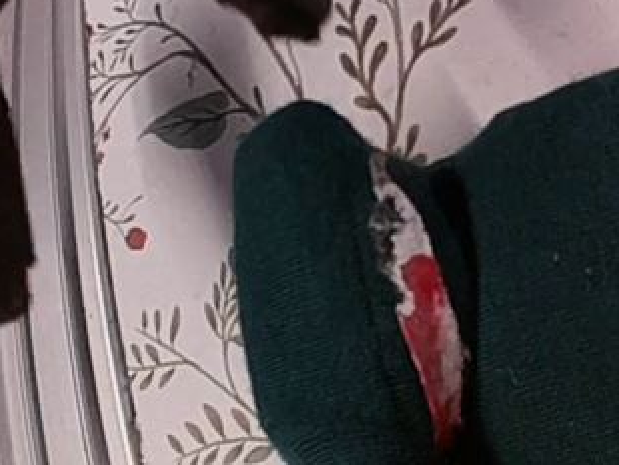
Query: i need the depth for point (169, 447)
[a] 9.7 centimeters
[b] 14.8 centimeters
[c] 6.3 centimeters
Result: b
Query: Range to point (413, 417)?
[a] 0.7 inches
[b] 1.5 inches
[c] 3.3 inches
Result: c
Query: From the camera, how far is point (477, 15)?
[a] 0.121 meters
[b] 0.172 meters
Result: a
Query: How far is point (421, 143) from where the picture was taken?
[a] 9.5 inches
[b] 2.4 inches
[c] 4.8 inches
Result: c
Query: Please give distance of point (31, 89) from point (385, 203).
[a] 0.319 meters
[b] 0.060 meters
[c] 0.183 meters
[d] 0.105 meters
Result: c
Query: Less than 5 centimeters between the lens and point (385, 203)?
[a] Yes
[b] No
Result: b
